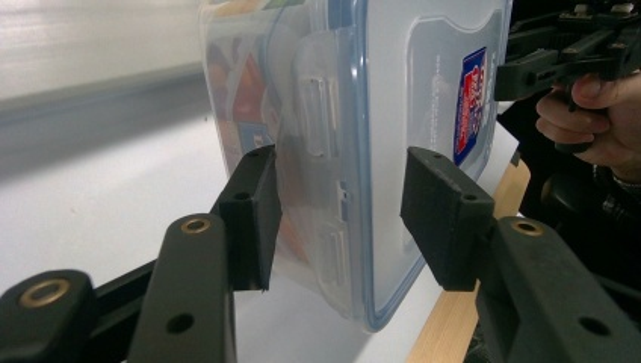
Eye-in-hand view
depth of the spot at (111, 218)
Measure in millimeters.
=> I'd estimate 177 millimeters.
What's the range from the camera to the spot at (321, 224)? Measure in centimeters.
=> I'd estimate 12.5 centimeters.
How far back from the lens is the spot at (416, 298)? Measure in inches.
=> Somewhere near 9.5 inches.
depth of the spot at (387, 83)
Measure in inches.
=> Roughly 4.3 inches from the viewpoint.
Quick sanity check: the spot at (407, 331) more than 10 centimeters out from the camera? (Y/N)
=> Y
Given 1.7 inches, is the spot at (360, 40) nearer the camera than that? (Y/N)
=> N
